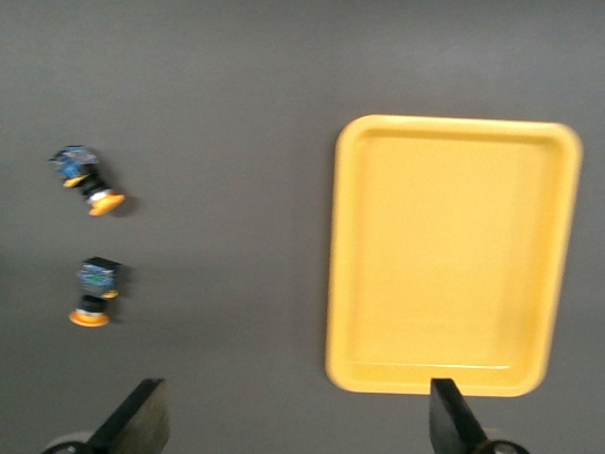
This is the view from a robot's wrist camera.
Looking at this photo, what's the depth of the surface at [45, 189]?
(A) 44.9 inches (B) 21.4 inches
B
How far back from the lens is the surface at [22, 28]?
(A) 9.4 inches (B) 42.2 inches (C) 4.4 inches (D) 19.9 inches
D
The surface at [357, 176] is how far from the camera?
(A) 44.3 inches (B) 20.4 inches
B
Quick check: how far is the surface at [304, 343] from the surface at [221, 360]?
(A) 1.1 inches (B) 2.2 inches (C) 0.6 inches (D) 4.3 inches
D
